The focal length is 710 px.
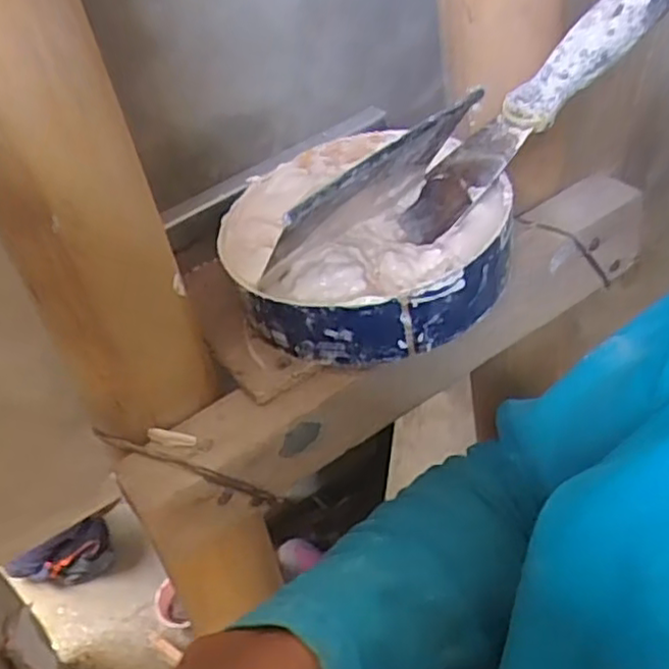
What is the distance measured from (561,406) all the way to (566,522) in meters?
0.107

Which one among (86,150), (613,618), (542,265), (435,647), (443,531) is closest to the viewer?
(613,618)

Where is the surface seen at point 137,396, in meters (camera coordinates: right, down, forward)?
(-0.089, 0.028, 0.322)

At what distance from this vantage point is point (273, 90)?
44.9 centimetres

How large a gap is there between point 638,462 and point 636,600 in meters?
0.045

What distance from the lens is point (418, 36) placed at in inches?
19.55

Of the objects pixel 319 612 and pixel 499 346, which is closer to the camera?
pixel 319 612

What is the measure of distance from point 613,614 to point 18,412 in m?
0.380

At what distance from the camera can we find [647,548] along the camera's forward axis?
23.1 cm

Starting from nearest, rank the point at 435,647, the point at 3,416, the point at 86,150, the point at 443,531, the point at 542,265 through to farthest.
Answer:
1. the point at 86,150
2. the point at 435,647
3. the point at 443,531
4. the point at 542,265
5. the point at 3,416

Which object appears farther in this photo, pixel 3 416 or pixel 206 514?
pixel 3 416

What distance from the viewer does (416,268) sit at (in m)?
0.337

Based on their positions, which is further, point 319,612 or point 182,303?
point 182,303

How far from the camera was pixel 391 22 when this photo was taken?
1.541 ft

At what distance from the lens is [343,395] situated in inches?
13.20

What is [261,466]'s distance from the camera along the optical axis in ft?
1.065

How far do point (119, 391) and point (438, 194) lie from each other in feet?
0.627

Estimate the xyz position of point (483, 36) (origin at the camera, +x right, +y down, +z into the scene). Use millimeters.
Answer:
(78, -155, 370)

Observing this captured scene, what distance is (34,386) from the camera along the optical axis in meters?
0.461

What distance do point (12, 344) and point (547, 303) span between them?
1.047 feet

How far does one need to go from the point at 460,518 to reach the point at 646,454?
0.125 meters

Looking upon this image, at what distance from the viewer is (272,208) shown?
39.5 cm

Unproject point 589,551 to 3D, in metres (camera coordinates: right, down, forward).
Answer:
(0.087, 0.074, 0.243)
